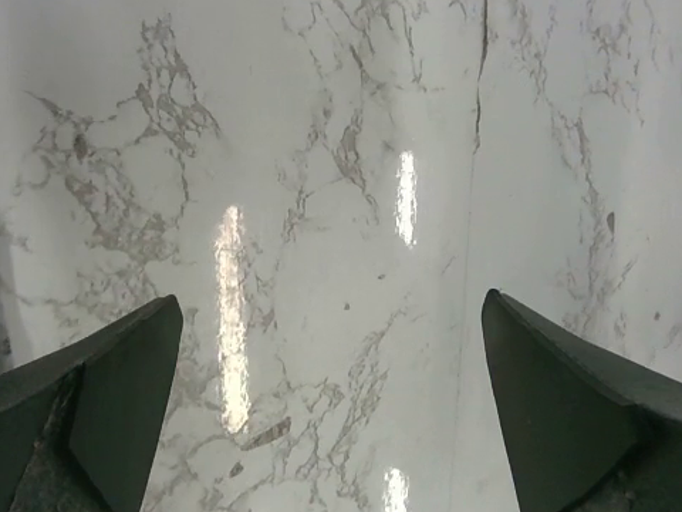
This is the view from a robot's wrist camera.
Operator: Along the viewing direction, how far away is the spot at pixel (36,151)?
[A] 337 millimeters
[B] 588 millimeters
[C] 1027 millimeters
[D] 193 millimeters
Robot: [D] 193 millimeters
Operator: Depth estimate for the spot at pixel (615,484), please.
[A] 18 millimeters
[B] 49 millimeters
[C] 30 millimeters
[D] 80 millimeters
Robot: [D] 80 millimeters
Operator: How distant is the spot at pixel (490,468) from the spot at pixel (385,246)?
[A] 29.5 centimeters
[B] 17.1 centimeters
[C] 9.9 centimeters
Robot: [B] 17.1 centimeters
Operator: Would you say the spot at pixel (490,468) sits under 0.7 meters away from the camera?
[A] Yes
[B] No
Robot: [A] Yes
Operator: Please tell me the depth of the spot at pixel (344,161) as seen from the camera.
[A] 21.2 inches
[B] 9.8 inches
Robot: [B] 9.8 inches
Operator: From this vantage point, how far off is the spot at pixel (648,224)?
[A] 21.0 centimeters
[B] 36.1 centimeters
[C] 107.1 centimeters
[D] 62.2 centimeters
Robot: [B] 36.1 centimeters
